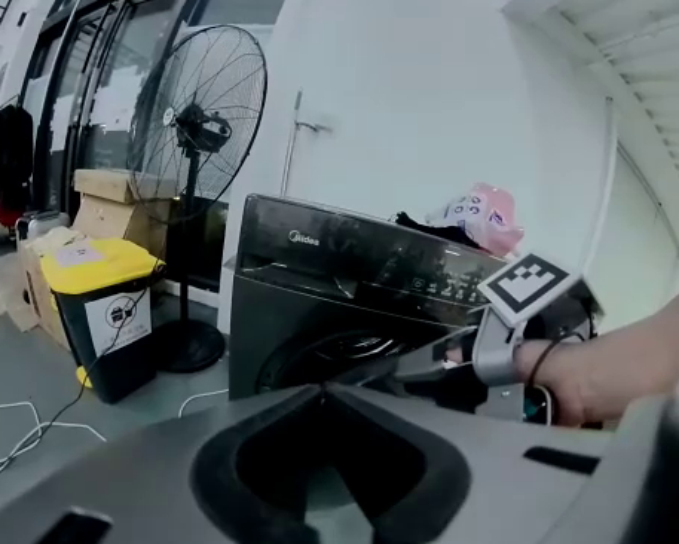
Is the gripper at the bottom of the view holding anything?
No, it doesn't appear to be holding anything.
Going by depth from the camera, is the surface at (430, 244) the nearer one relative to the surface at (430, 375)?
no
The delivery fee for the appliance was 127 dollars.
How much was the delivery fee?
127 dollars
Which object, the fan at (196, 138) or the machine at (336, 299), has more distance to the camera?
fan
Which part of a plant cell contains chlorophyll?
The chloroplast
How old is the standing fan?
The photo doesn't show the fan's age, so I can't tell.
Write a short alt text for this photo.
A wide-angle view from a gripper shows a dark front-loading washing machine, a standing fan and a bin with a yellow lid, with a person's arm at the right.
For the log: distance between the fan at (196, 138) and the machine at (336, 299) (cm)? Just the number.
84.2
